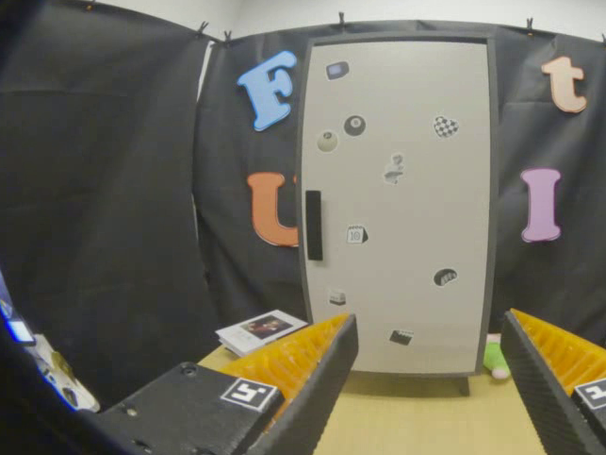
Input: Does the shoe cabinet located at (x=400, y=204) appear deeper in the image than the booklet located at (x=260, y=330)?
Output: no
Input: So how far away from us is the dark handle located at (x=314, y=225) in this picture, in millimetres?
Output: 640mm
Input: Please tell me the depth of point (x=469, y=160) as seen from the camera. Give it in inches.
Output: 19.1in
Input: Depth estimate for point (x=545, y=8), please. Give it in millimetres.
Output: 673mm
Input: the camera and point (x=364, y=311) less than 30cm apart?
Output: no
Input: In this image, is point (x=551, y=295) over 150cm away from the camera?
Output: no
